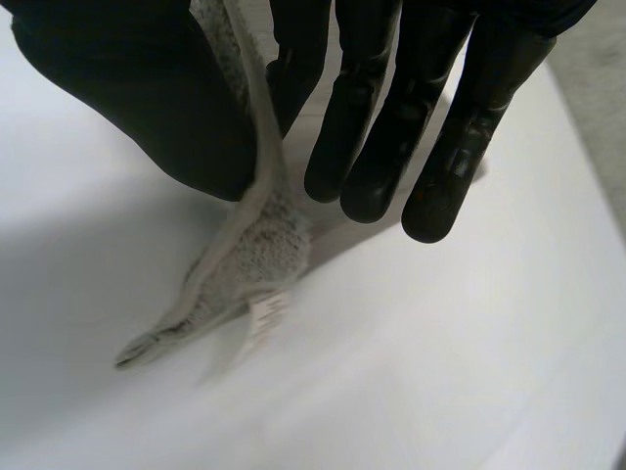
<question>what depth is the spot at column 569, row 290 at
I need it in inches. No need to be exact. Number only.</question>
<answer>20</answer>
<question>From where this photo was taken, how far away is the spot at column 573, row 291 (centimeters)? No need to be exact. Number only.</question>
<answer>50</answer>
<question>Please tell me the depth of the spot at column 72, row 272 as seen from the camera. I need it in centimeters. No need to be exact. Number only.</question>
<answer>25</answer>
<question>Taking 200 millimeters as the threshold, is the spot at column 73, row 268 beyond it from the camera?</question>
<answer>Yep</answer>
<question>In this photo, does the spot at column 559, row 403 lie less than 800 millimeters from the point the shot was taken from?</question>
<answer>Yep</answer>
